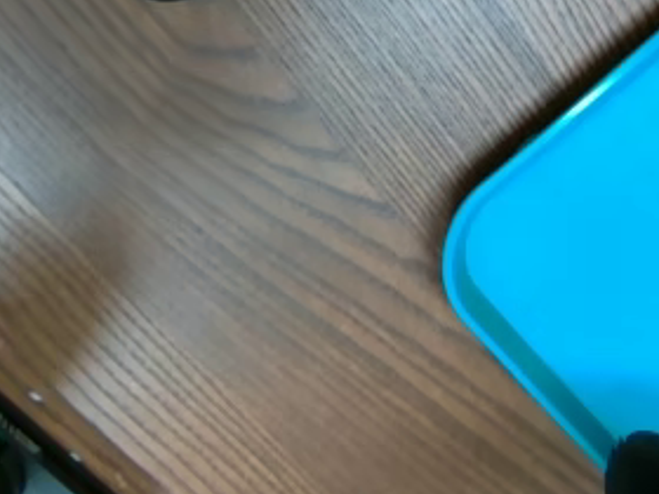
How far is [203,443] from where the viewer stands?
39.9cm

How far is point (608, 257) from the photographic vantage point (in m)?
0.38

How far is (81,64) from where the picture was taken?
1.038 ft

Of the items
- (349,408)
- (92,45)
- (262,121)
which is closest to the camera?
(92,45)

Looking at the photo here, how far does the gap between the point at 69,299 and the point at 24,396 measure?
0.06m

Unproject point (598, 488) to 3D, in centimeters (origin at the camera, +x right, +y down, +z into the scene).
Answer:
(14.3, 12.9, 43.8)

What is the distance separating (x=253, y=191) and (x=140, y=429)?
141 millimetres

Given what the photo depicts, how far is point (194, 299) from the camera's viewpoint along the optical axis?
36.6 cm

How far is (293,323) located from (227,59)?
13.2 cm

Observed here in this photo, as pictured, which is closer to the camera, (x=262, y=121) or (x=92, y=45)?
(x=92, y=45)

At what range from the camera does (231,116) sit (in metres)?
0.33

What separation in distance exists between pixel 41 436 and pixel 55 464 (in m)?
0.02

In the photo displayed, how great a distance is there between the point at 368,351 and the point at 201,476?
112mm

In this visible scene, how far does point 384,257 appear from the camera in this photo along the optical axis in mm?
369

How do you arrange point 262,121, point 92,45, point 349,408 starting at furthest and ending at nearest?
point 349,408 > point 262,121 > point 92,45

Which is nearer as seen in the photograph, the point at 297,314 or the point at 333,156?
the point at 333,156

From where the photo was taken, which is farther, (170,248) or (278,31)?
(170,248)

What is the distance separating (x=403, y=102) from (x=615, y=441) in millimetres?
217

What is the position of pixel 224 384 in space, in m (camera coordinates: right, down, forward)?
(-0.054, 0.069, 0.387)

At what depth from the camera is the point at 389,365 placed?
0.39 m

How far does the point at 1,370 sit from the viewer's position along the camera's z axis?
14.57 inches

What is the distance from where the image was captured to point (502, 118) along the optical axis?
0.35 metres

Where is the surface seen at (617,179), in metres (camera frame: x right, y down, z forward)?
(0.131, -0.031, 0.365)
